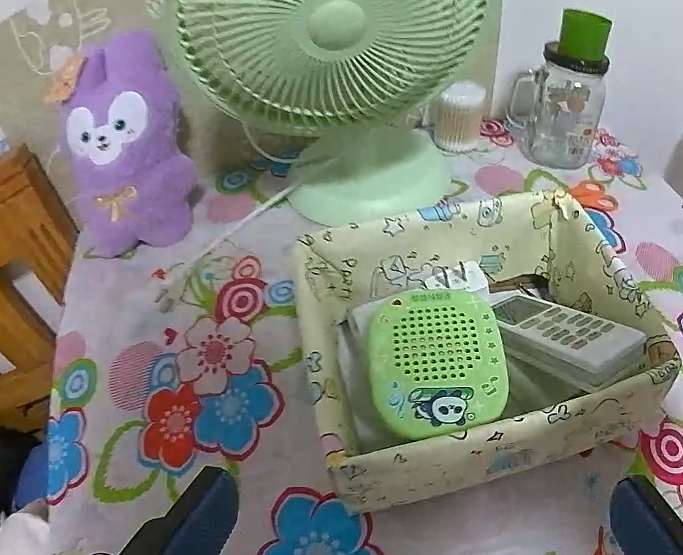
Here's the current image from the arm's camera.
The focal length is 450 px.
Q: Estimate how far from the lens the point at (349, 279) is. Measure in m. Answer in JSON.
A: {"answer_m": 0.302}
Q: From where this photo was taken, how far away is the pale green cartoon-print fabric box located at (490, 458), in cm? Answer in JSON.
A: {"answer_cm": 20.2}
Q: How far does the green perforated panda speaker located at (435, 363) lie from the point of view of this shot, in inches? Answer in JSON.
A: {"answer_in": 9.2}
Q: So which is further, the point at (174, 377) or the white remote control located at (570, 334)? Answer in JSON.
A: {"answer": "point at (174, 377)"}
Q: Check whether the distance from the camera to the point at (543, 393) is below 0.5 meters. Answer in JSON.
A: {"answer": true}
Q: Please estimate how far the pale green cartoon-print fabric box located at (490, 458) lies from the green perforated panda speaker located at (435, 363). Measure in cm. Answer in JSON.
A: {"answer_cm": 5.9}
